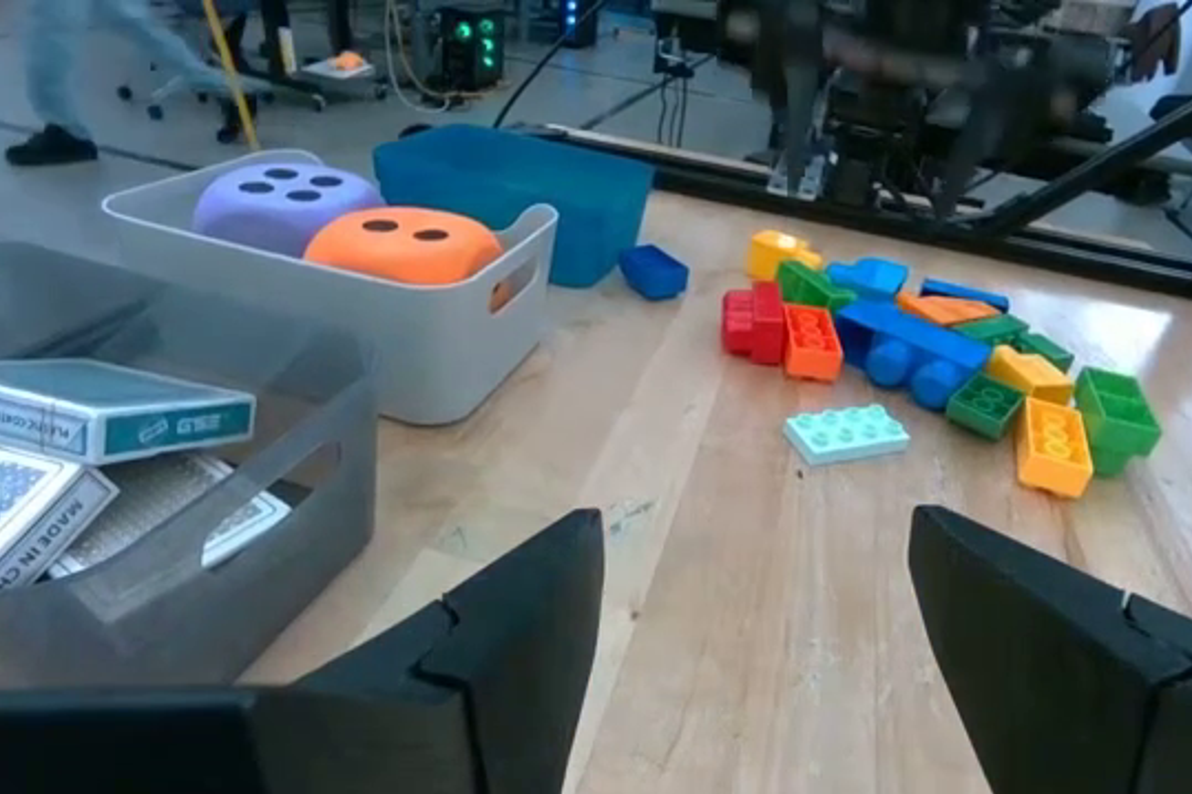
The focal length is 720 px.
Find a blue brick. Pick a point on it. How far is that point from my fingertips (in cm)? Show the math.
Where the fingertips would meet: pixel (753, 531), depth ≈ 11.0 cm
Blue brick: pixel (655, 273), depth ≈ 52.7 cm
Forward = object depth - fingertip depth = 52.7 - 11.0 = 41.7 cm
Right of the fingertips ≈ -3.3 cm
Down from the fingertips ≈ -11.7 cm
Total distance = sqrt(forward^2 + right^2 + down^2) = sqrt(41.7^2 + (-3.3)^2 + (-11.7)^2) = 43.4 cm
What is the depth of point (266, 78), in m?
3.125
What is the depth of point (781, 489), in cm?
36.4
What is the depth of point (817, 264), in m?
0.572
